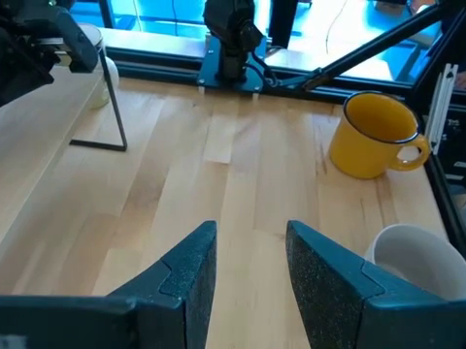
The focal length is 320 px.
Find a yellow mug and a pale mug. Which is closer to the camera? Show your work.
Yellow mug: at (379, 125), depth ~ 50.9 cm
Pale mug: at (407, 250), depth ~ 37.0 cm
Depths: 37.0 < 50.9
Closer: pale mug
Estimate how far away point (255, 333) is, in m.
0.364
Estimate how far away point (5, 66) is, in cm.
25.9
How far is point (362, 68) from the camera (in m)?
0.687
